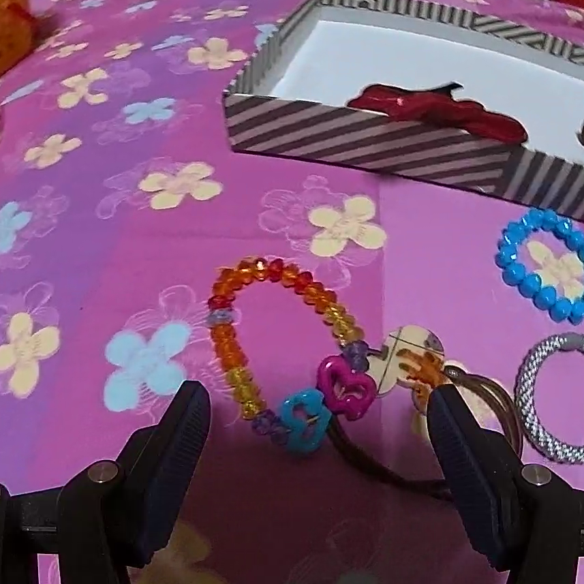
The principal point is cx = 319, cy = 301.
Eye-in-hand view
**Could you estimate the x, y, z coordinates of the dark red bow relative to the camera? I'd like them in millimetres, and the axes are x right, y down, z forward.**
(52, -82, 171)

